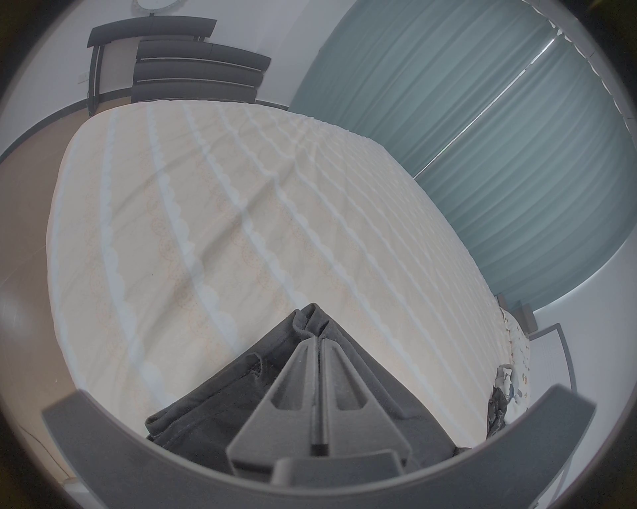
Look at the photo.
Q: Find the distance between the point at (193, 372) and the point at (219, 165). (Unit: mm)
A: Approximately 259 mm.
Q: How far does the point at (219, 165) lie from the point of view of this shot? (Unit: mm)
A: It's 217 mm away.
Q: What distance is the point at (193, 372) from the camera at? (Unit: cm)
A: 10 cm, roughly.
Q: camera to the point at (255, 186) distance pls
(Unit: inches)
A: About 9 in.
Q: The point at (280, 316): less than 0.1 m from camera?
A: Nope
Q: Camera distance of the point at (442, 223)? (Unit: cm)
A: Close to 78 cm.
